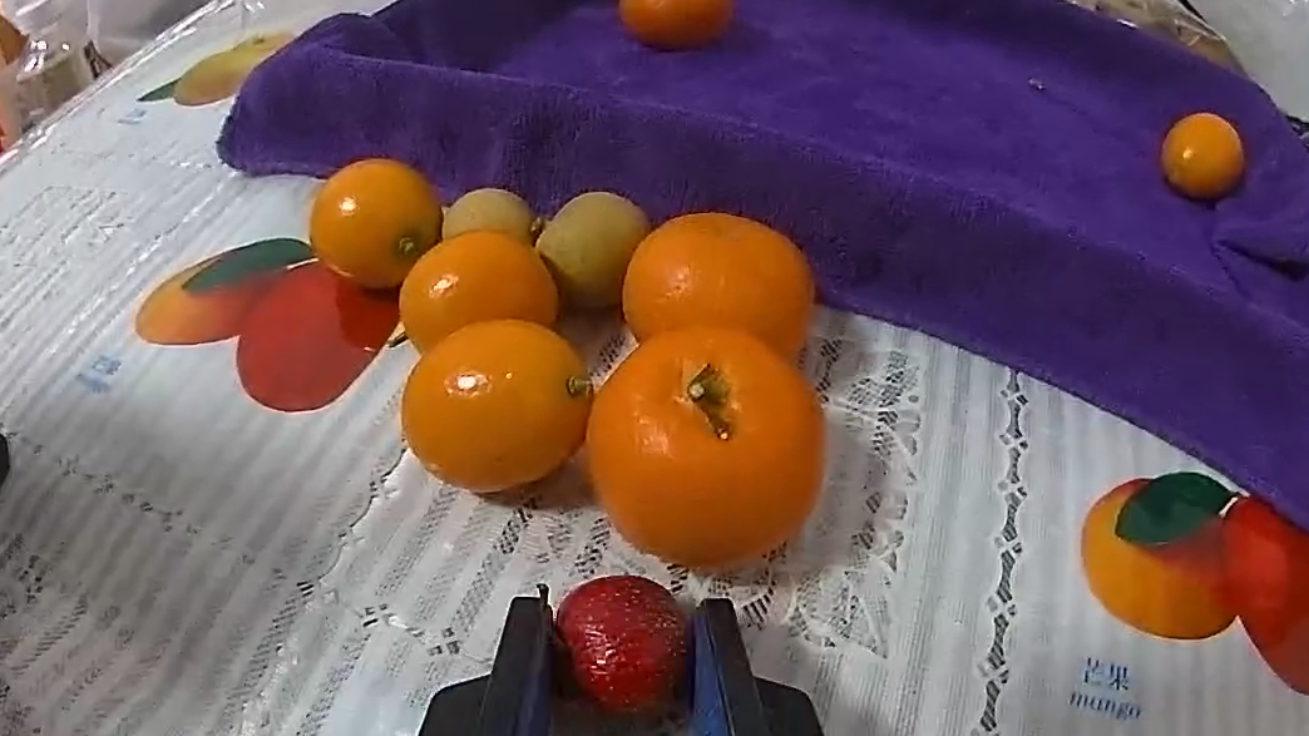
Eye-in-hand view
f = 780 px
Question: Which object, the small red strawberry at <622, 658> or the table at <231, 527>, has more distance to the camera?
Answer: table

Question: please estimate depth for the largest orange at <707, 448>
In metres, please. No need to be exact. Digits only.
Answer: 0.12

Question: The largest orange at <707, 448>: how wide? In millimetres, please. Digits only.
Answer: 39

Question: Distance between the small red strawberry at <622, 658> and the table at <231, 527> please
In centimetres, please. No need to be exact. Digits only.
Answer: 9

